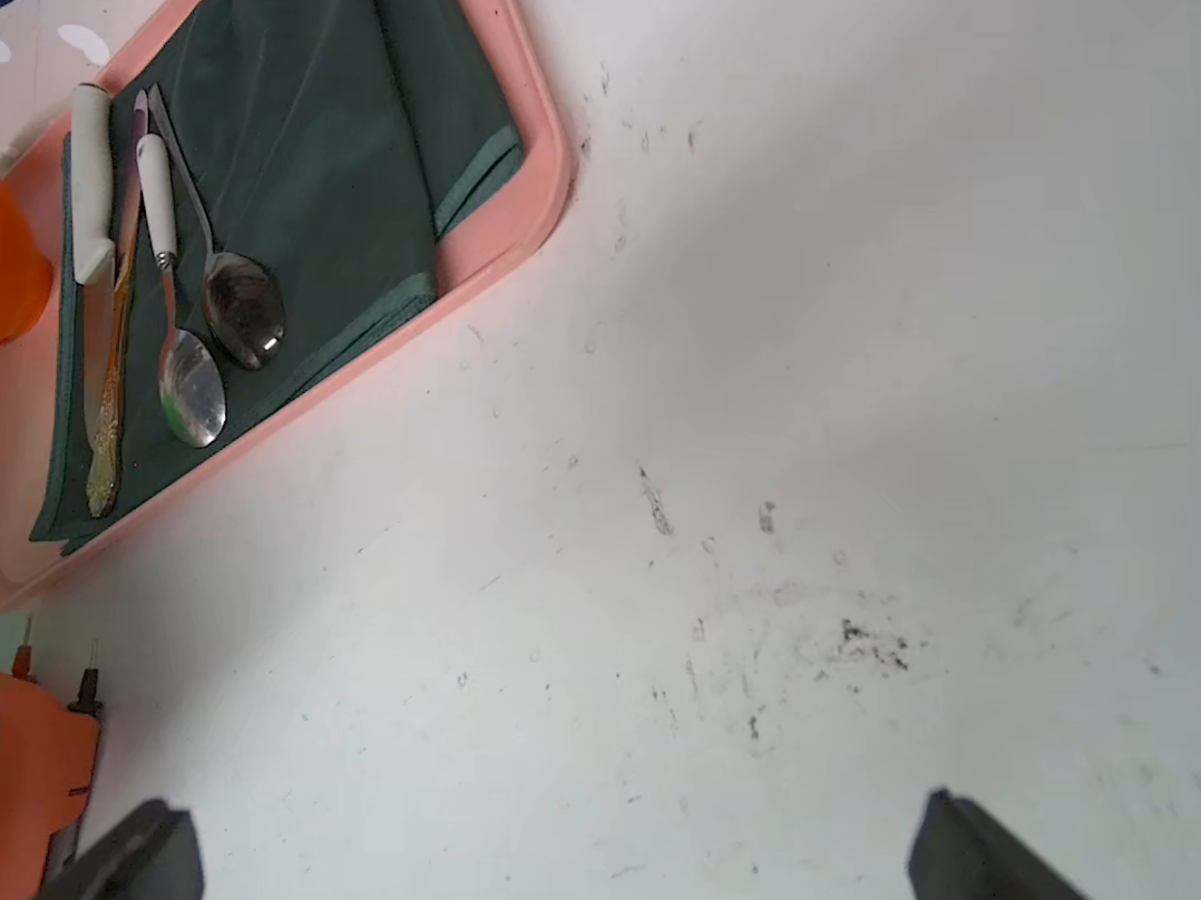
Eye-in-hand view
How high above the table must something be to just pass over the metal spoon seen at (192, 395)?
17 millimetres
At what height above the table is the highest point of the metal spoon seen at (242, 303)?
17 millimetres
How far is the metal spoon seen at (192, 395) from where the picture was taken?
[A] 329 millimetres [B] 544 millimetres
[A] 329 millimetres
